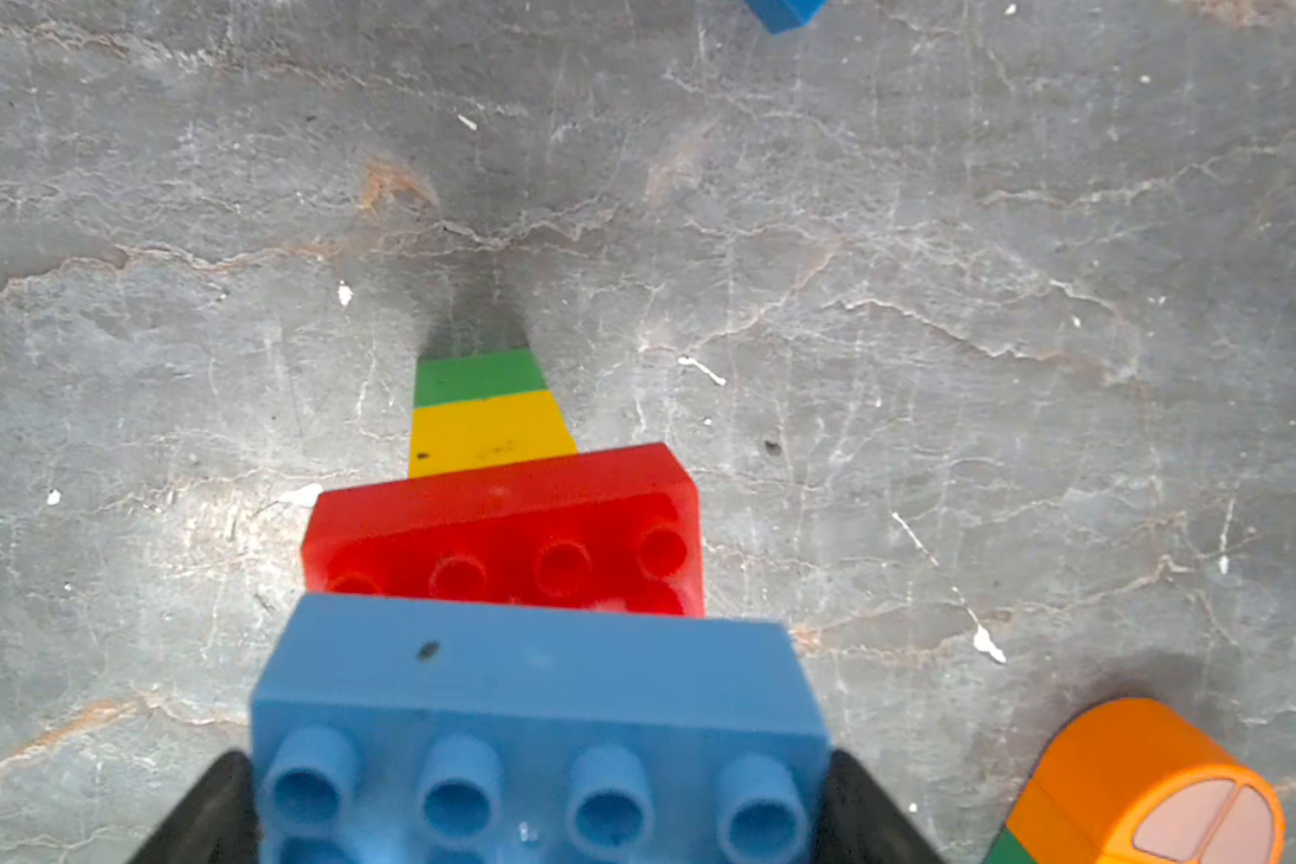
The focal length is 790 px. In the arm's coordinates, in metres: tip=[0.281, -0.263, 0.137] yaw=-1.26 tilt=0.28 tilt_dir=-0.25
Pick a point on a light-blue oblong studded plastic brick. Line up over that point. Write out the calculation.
Light-blue oblong studded plastic brick: at (529, 679)
Spot straight below the gripper: (533, 780)
Offset right in the image ≈ 0.000 m
Offset up in the image ≈ 0.015 m
Image right, in the arm's axes = (cos(yaw), sin(yaw)) = (cos(-1.26), sin(-1.26)) = (0.306, -0.952)
Image up, in the arm's axes = (-sin(yaw), cos(yaw)) = (0.952, 0.306)
Move = offset right * image right + offset up * image up = 0.000 * (0.306, -0.952) + 0.015 * (0.952, 0.306) = (0.014, 0.005) m
Target = tip + move = (0.281, -0.263) + (0.014, 0.005) = (0.295, -0.258) m
Length of the move = sqrt(0.014^2 + 0.005^2) = 0.015 m
Lined up before the move (within 0.02 m)? 0.015 < 0.02, so yes
